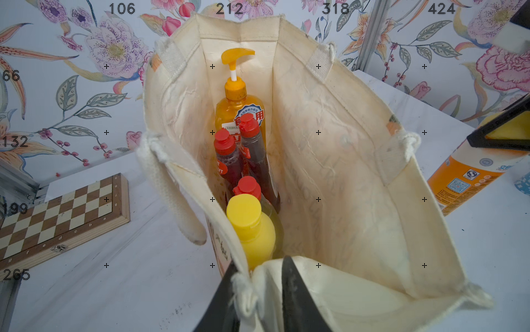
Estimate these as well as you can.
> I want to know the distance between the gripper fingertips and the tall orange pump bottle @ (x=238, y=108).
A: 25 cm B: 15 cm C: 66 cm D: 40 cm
A
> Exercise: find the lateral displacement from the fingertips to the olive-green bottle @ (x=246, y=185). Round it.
Left by 2 cm.
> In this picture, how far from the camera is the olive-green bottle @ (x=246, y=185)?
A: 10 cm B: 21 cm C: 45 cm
B
